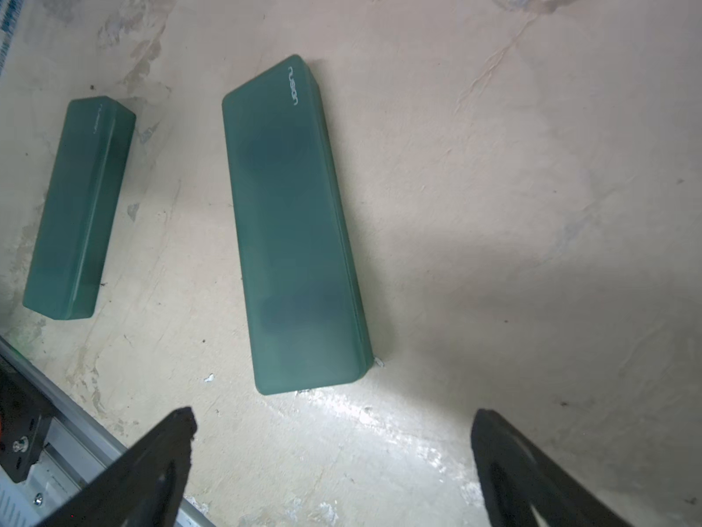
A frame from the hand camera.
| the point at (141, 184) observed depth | 26.9 cm. |
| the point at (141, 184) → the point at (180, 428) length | 26.4 cm. |
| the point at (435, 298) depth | 17.3 cm. |
